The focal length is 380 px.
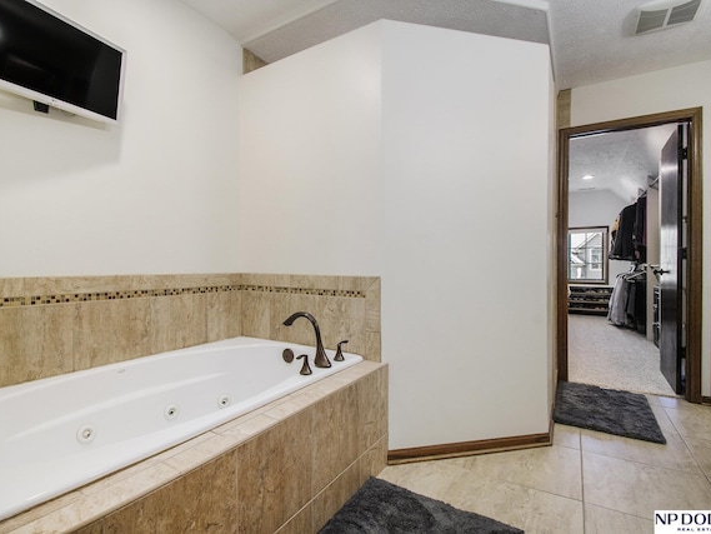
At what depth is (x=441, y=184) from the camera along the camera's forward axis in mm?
1994

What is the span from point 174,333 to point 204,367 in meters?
0.28

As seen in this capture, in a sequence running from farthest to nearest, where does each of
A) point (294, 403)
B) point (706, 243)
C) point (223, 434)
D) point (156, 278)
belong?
point (706, 243), point (156, 278), point (294, 403), point (223, 434)

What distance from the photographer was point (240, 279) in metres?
2.57

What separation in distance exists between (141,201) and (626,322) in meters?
6.40

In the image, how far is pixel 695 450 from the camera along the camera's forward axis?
2.07 m

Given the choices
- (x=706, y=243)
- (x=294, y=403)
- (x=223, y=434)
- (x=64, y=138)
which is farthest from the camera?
(x=706, y=243)

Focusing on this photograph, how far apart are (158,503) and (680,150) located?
3805mm

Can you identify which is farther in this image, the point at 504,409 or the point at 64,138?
the point at 504,409

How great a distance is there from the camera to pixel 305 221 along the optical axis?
2252 mm

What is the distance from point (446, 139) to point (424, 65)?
401 millimetres

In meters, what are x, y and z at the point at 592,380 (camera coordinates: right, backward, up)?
(1.99, -3.23, -0.96)

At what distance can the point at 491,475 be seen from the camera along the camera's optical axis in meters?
1.82

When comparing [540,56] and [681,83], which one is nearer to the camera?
[540,56]

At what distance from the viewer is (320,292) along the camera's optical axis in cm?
220

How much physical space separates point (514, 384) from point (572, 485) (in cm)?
50

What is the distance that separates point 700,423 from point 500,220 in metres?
1.89

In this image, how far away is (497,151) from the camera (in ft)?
6.67

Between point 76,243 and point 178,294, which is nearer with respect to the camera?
point 76,243

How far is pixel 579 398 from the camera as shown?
110 inches

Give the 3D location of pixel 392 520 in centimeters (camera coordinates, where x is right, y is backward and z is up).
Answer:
(15, -149, -100)

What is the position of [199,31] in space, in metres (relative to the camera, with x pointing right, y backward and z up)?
(-0.97, -2.29, 1.45)

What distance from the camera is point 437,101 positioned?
1.99 metres
